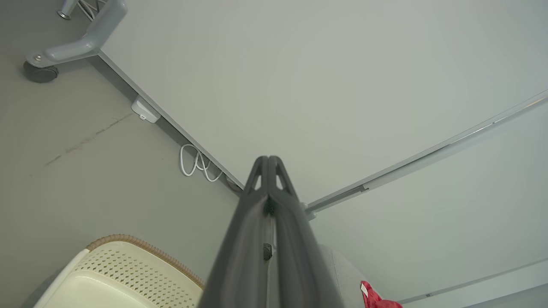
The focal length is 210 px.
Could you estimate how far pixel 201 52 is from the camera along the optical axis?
621 millimetres

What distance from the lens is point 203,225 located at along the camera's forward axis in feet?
2.343

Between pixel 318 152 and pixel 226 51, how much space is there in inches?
18.54

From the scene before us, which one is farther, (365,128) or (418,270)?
(418,270)

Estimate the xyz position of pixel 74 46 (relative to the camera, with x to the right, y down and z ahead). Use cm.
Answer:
(-55.1, -27.8, 54.8)

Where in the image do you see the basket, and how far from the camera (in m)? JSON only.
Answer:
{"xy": [124, 274], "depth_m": 0.418}

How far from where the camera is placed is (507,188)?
33.64 inches

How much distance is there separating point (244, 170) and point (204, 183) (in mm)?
166

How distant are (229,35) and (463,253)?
1577 mm

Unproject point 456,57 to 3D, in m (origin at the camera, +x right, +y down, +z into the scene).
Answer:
(0.546, -0.269, 0.605)

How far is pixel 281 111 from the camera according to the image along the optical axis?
0.713 metres

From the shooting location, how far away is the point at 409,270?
3.986ft

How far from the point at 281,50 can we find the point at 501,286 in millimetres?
1836

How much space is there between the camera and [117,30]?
0.594 metres

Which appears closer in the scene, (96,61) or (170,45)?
(170,45)

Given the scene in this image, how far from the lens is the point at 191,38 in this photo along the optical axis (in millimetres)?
602

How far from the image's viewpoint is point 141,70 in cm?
65.3

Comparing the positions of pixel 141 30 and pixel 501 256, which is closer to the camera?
pixel 141 30
